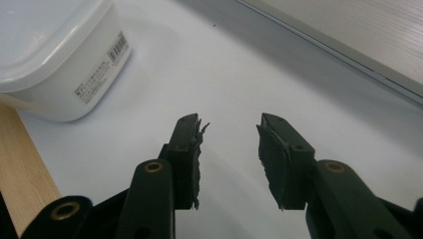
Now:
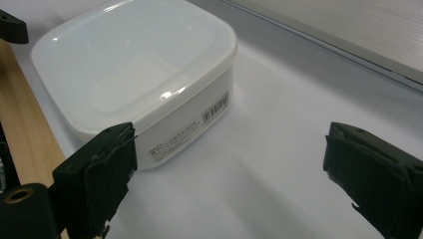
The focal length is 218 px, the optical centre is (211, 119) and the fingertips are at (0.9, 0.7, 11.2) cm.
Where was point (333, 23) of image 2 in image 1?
[320, 16]
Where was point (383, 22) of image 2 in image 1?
[370, 17]
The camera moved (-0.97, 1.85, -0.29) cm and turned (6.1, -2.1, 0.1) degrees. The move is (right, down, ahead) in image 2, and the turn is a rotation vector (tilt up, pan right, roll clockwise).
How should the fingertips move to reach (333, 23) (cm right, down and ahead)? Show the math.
Same point in image 1: (320, 16)
Lens distortion: small
Without the rotation = (320, 16) rotated by (-6.1, 2.1, -0.1) degrees = (325, 41)
Shift in y = 41 - 23 = 18 px
Pixels from centre = 41 - 119 = -78 px
Depth = (focal length * move down - pixels from centre * move ahead) / shift = (218 * 1.85 - (-78) * (-0.29)) / 18 = (403.3 - 22.62) / 18 = 380.68 / 18 = 21.1 cm
Right of the camera: about 12.0 cm
Down from the camera: about -9.4 cm
Offset = (right, down, depth) - fingertips = (12.0, -9.4, 21.1) - (0.9, 0.7, 11.2) = (11.1, -10.1, 9.9) cm
Would closing now pinch that exact spot? no
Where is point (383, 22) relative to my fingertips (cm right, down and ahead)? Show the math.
Same point in image 1: (370, 17)
Lens distortion: small
Without the rotation = (370, 17) rotated by (-6.1, 2.1, -0.1) degrees = (375, 41)
Shift in y = 41 - 22 = 19 px
Pixels from centre = 41 - 119 = -78 px
Depth = (focal length * move down - pixels from centre * move ahead) / shift = (218 * 1.85 - (-78) * (-0.29)) / 19 = (403.3 - 22.62) / 19 = 380.68 / 19 = 20.0 cm
Right of the camera: about 16.0 cm
Down from the camera: about -9.0 cm
Offset = (right, down, depth) - fingertips = (16.0, -9.0, 20.0) - (0.9, 0.7, 11.2) = (15.1, -9.7, 8.8) cm
Would closing now pinch that exact spot? no
